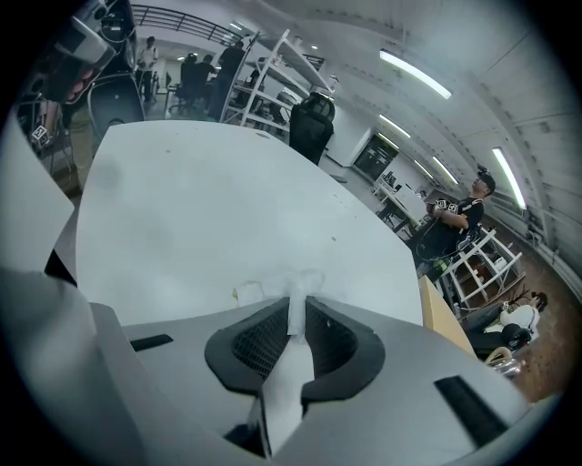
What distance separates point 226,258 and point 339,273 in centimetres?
13.5

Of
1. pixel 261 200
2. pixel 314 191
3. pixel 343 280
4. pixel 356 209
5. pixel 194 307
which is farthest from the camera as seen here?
pixel 356 209

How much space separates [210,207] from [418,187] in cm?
668.4

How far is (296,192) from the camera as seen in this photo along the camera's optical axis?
266mm

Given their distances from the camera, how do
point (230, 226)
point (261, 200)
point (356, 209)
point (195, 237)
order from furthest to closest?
point (356, 209) > point (261, 200) > point (230, 226) > point (195, 237)

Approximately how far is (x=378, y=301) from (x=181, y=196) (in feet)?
0.959

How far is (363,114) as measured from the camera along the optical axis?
4.337 meters

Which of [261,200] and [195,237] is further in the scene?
[261,200]

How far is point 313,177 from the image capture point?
1.254 ft

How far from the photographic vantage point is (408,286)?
0.801 feet

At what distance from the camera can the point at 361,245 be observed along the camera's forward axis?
250 millimetres

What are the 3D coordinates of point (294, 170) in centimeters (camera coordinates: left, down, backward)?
(0.8, -16.0, -34.6)

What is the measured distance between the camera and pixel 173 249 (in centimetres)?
9.3

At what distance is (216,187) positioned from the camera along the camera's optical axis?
0.551 feet

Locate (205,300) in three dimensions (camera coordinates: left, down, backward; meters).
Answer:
(0.068, 0.051, -0.084)

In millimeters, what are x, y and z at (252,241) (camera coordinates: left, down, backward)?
(47, 11, -140)

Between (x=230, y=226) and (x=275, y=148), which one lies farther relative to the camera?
(x=275, y=148)

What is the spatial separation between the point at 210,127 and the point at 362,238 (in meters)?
0.516

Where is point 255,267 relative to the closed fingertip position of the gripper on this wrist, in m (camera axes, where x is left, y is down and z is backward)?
(0.032, -0.019, -0.017)

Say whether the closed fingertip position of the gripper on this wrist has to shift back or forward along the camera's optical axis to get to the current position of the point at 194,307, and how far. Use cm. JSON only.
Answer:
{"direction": "back", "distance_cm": 3.0}

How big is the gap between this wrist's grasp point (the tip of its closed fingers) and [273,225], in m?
0.093

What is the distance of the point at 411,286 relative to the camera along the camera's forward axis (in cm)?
25.1

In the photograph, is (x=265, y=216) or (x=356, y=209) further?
(x=356, y=209)

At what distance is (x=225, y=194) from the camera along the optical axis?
6.60 inches

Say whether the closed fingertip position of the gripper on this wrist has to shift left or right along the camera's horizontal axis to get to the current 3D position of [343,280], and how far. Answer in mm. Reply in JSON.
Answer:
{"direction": "right", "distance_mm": 66}

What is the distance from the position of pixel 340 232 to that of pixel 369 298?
121 mm

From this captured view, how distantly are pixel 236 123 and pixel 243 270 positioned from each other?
2.394 meters
